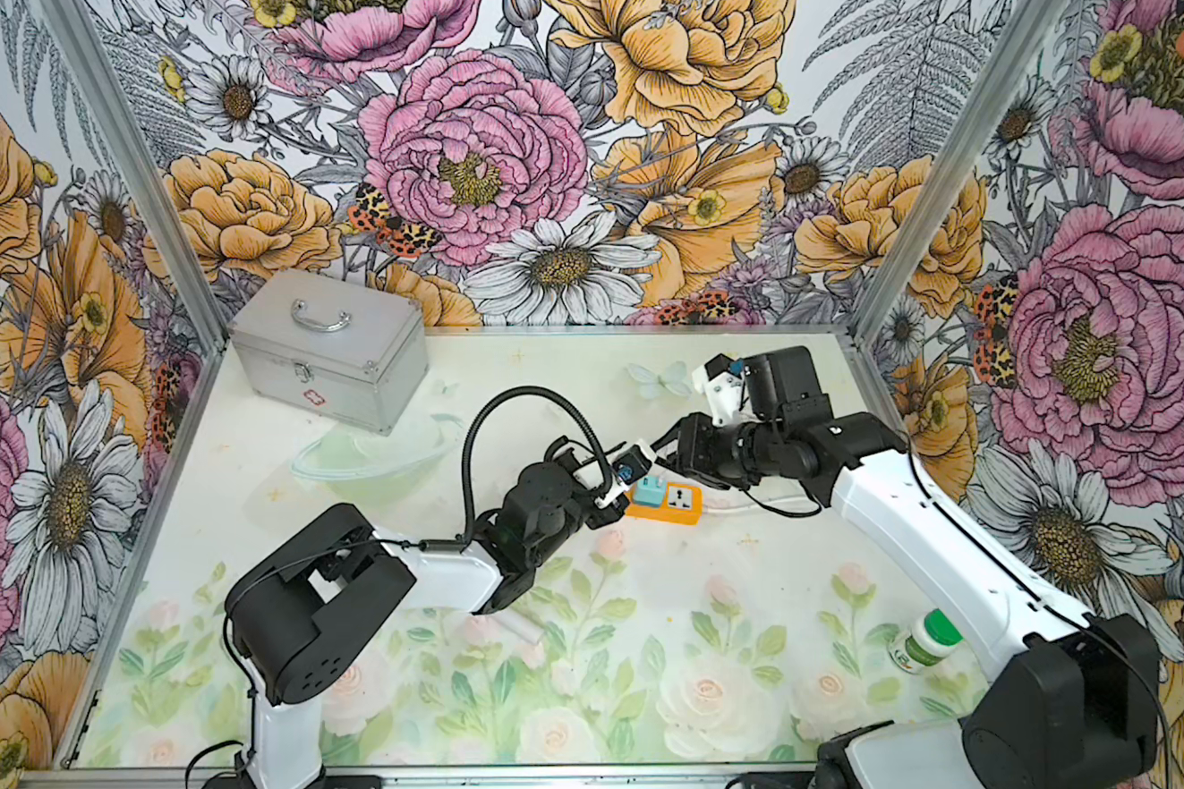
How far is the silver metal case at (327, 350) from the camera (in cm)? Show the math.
Real size ≈ 20.6 cm
Edge pixels: (316, 413), (338, 286)
Apparent size = √((338 - 316)² + (413 - 286)²) = 129 px
Focal length ≈ 680 px
Depth = focal length × real size / apparent size = 680 × 20.6 / 129 = 108.6 cm
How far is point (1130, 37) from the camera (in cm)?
73.6
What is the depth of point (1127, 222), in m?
0.739
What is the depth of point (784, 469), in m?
0.622
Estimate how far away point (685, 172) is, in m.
1.034
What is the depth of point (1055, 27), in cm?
83.5
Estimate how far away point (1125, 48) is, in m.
0.742
